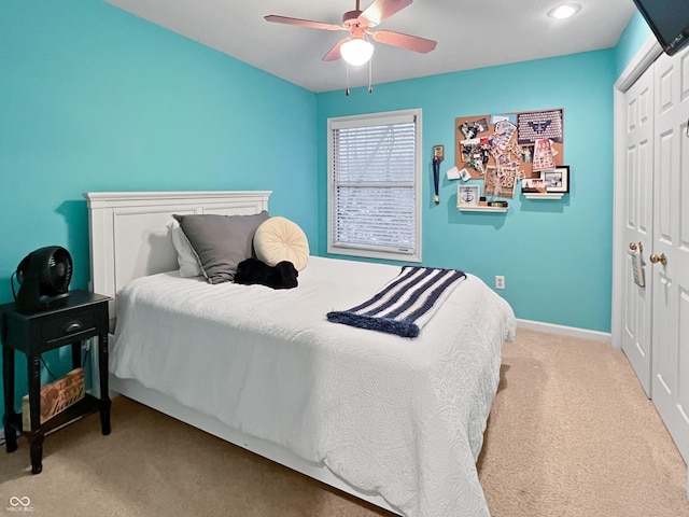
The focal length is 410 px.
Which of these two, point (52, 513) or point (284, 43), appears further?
point (284, 43)

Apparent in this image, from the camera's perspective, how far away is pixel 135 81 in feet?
8.86

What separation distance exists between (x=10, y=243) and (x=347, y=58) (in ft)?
6.77

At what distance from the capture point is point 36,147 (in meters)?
2.21

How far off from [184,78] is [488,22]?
219cm

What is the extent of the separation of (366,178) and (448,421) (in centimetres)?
341

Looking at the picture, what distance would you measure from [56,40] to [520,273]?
3766 mm

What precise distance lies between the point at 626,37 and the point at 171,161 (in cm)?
330

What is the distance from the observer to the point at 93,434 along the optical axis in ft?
7.08

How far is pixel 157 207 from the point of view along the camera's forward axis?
275 cm

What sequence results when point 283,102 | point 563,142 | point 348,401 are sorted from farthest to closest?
1. point 283,102
2. point 563,142
3. point 348,401

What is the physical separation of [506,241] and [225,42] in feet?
9.46

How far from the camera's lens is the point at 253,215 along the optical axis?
118 inches

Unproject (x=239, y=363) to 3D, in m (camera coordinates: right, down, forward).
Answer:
(-0.47, 0.47, 1.82)

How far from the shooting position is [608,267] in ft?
11.1

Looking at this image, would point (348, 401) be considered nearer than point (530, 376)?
Yes

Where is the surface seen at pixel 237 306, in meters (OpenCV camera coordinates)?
(-0.52, 0.23, 1.97)

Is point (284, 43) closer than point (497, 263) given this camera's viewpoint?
Yes

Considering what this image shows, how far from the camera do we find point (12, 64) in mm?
2107

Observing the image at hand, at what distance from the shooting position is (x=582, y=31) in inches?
114

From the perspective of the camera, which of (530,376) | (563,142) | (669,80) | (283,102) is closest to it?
(669,80)

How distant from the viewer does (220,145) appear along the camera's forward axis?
3.38 meters

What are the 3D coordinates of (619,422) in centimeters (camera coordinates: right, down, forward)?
(150, 89, 223)
